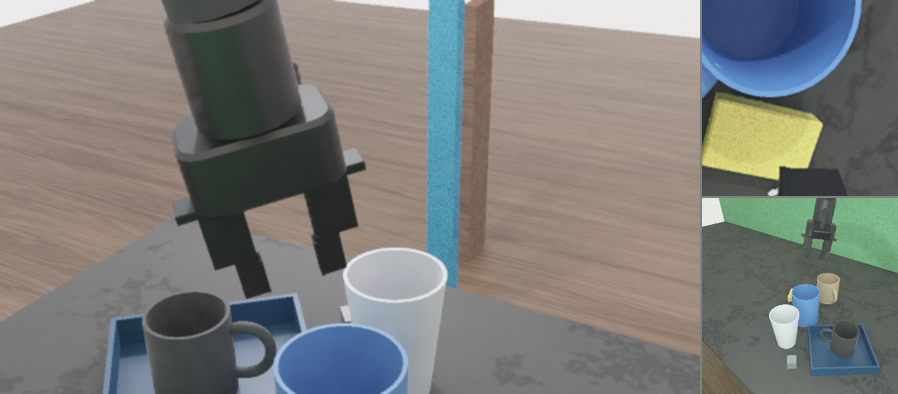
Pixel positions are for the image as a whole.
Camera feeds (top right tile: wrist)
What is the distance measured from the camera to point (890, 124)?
0.35 metres

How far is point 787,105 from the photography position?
31.8cm

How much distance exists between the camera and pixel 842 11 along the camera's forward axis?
0.21m

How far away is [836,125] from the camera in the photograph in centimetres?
33.7

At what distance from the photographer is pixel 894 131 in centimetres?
35.5
